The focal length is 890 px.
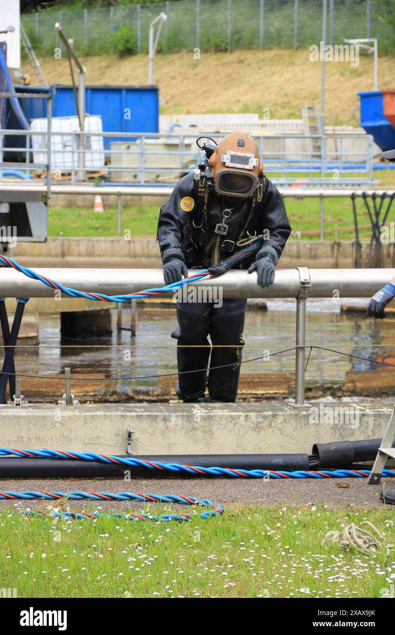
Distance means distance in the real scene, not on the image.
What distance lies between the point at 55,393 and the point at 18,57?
15.0 meters

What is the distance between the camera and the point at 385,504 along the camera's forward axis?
447cm

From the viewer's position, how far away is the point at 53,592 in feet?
10.5

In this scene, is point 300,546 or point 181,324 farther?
point 181,324

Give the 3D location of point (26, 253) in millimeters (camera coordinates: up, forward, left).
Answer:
(1390, 19359, 3724)

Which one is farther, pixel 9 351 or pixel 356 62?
pixel 356 62

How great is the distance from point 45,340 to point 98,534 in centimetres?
1126

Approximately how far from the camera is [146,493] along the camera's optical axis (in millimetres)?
4598

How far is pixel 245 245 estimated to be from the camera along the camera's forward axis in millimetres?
5898

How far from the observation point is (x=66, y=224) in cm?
2395

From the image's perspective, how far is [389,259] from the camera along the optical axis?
1992 centimetres

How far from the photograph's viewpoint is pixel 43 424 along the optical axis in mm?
5094

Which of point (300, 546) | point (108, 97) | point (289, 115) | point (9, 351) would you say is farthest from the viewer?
point (289, 115)

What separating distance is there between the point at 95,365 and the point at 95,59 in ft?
169

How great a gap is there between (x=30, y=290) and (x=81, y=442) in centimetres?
92

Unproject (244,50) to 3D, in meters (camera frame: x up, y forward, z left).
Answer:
(17.24, 57.46, -3.02)

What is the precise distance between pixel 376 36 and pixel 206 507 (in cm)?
5325

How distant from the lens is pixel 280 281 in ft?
17.3

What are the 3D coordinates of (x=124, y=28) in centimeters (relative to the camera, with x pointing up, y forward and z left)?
(1875, 5768, 471)

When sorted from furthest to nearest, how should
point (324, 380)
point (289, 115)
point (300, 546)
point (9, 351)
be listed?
point (289, 115)
point (324, 380)
point (9, 351)
point (300, 546)

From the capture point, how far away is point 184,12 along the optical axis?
5902cm

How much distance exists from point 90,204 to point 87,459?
21.3 meters

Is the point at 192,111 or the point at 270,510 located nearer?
the point at 270,510
